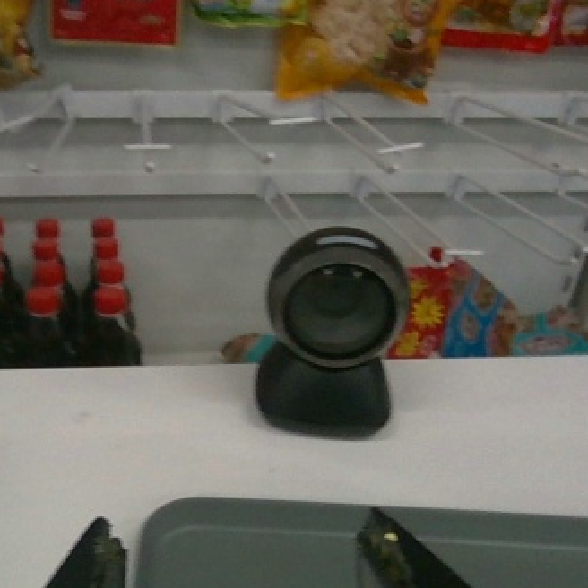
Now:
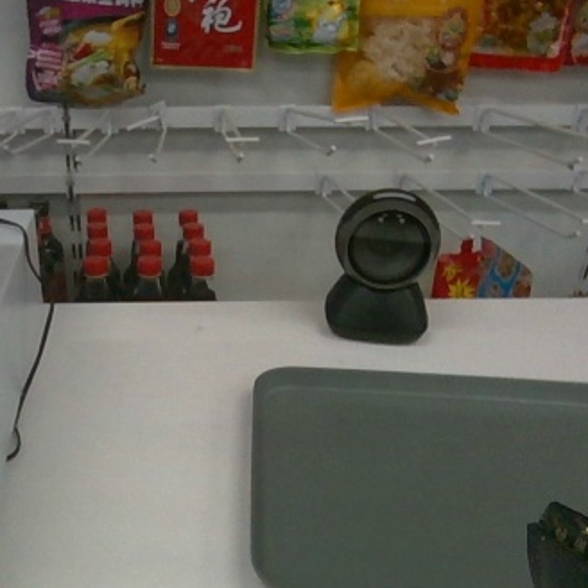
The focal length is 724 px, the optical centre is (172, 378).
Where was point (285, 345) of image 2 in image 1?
[198, 441]
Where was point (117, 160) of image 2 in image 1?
[15, 157]
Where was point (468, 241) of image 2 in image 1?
[436, 251]
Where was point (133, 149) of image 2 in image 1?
[34, 143]
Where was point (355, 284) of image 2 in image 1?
[294, 358]
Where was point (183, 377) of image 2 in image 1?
[48, 503]
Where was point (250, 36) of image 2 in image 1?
[172, 4]
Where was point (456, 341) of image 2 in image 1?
[428, 430]
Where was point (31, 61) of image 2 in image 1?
out of view
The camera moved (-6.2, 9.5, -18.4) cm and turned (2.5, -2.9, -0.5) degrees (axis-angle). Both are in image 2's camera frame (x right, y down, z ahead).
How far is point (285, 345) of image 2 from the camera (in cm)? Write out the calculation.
Same point in image 1: (198, 441)
Lens distortion: small
Corrected for the turn = (198, 441) rotated by (-2.5, 2.9, 0.5) degrees = (234, 474)
Disparity in y = 474 - 345 = 129 px
Pixels from centre = 474 - 378 = 96 px
Depth = (focal length · move down - pixels from centre · move ahead) / disparity = (724 · 9.5 - 96 · (-18.4)) / 129 = (6878 - (-1766.4)) / 129 = 8644.4 / 129 = 67.0 cm
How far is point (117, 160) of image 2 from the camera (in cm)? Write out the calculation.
Same point in image 1: (15, 157)
Lens distortion: small
Corrected for the turn = (15, 157) rotated by (-2.5, 2.9, 0.5) degrees = (56, 192)
Disparity in x = 56 - 117 = -61 px
Pixels from centre = 56 - 172 = -116 px
Depth = (focal length · move right - pixels from centre · move ahead) / disparity = (724 · (-6.2) - (-116) · (-18.4)) / (-61) = (-4488.8 - 2134.4) / (-61) = -6623.2 / (-61) = 108.6 cm
